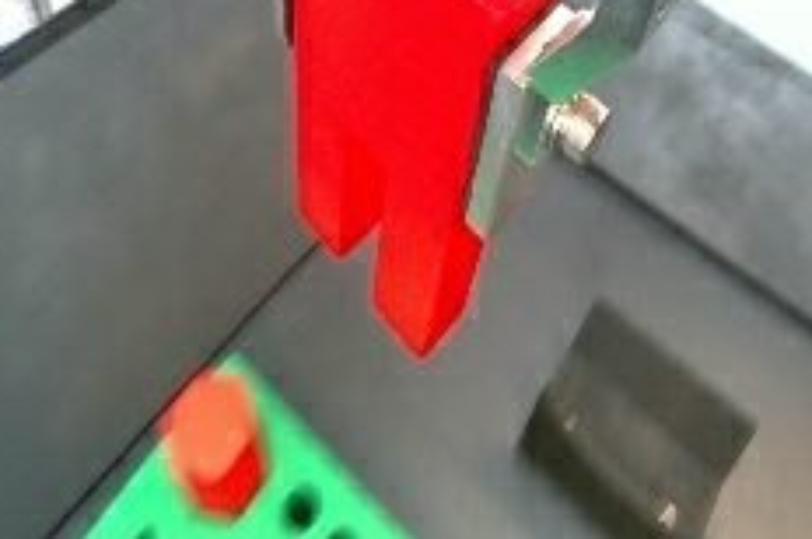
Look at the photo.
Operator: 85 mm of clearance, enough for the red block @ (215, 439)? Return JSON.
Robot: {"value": true}
